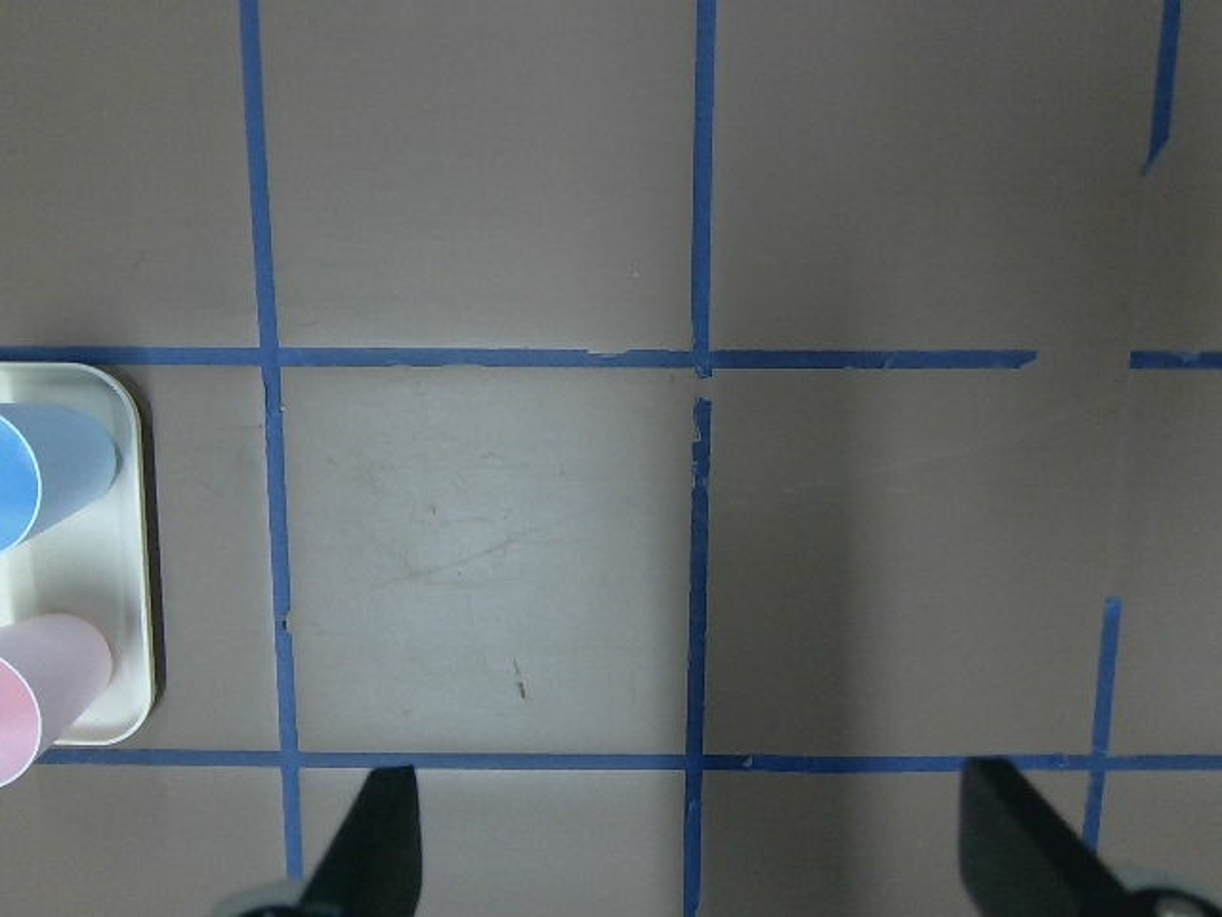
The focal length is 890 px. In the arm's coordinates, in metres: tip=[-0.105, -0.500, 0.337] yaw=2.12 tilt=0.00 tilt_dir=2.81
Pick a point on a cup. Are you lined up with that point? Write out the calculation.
Cup: at (58, 663)
Going straight down, the gripper lands at: (640, 496)
Gap right in the picture ≈ -0.309 m
Gap up in the picture ≈ -0.074 m
Picture right, in the arm's axes = (cos(yaw), sin(yaw)) = (cos(2.12), sin(2.12)) = (-0.522, 0.853)
Picture up, in the arm's axes = (-sin(yaw), cos(yaw)) = (-0.853, -0.522)
Move = gap right * picture right + gap up * picture up = -0.309 * (-0.522, 0.853) + (-0.074) * (-0.853, -0.522) = (0.224, -0.225) m
New position = tip + move = (-0.105, -0.500) + (0.224, -0.225) = (0.119, -0.725) m
Length of the move = sqrt(0.224^2 + (-0.225)^2) = 0.317 m
Lined up (within 0.02 m)? 0.317 >= 0.02, so no
